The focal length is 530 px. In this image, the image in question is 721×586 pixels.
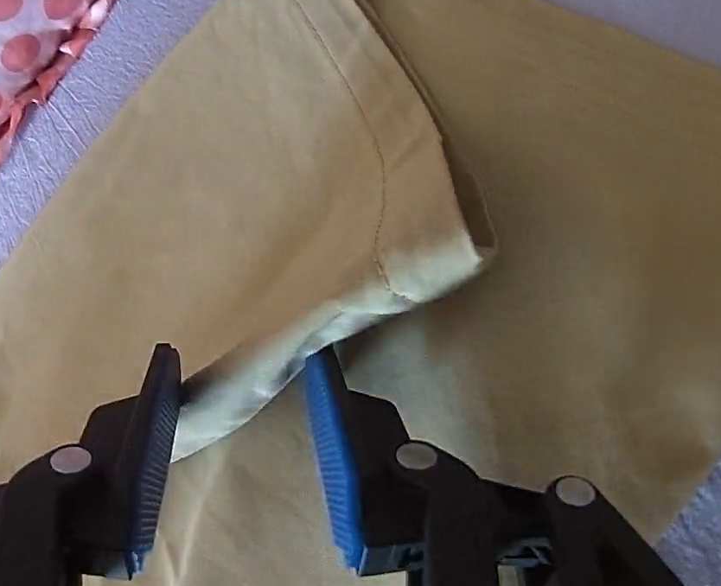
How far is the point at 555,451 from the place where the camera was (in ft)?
0.341

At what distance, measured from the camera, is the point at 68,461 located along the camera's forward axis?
0.241 feet

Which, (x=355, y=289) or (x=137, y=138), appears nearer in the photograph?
(x=355, y=289)

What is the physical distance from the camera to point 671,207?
0.341 feet

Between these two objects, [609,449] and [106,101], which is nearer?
[609,449]

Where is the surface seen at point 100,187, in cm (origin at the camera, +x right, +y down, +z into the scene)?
(-11.2, -4.5, 20.8)

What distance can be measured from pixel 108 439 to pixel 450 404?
72 millimetres

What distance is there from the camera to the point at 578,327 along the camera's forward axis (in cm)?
10.9

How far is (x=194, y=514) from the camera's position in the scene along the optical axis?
0.453ft

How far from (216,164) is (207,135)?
15mm

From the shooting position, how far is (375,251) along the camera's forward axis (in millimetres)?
117

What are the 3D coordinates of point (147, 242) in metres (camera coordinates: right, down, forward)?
(-0.077, -0.018, 0.181)

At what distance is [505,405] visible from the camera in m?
0.112

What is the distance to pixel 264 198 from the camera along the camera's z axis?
6.27 inches

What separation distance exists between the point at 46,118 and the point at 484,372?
0.987 ft

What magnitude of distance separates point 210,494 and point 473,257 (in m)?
0.095

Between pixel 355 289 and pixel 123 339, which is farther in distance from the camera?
pixel 123 339

